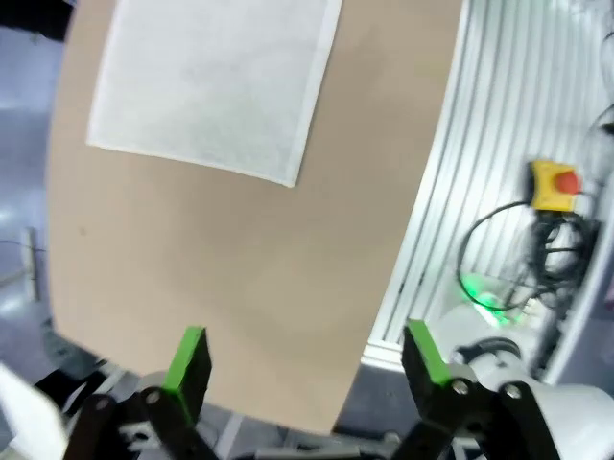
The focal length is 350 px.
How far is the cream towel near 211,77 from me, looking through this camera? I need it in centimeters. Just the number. 41.8
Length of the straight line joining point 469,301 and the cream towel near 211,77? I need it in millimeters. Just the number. 562
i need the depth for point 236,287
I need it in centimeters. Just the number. 49.5
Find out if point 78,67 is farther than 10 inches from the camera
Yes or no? yes
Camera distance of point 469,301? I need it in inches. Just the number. 22.9
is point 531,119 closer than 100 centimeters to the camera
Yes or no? yes
